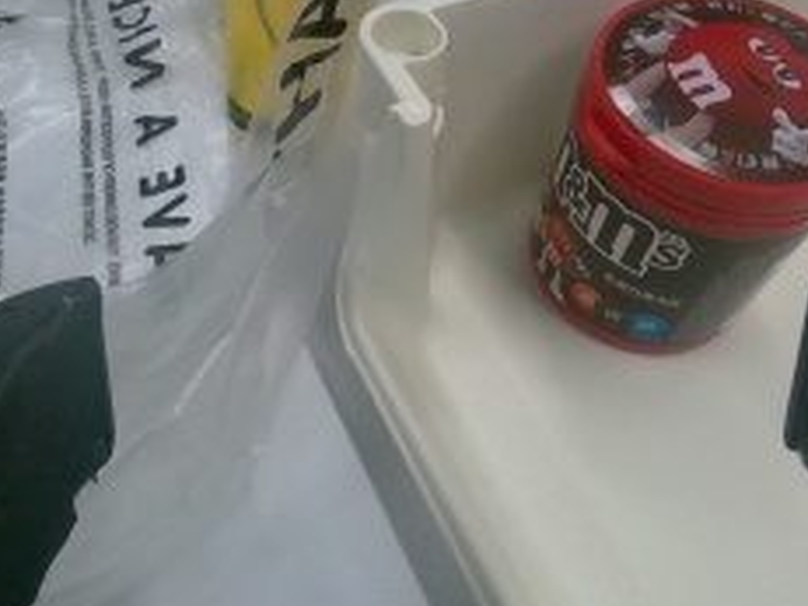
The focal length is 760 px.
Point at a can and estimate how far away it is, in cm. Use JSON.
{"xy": [722, 134], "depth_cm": 15.7}
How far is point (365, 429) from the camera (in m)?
0.191
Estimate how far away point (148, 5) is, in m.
0.268
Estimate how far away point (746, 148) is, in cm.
15.6
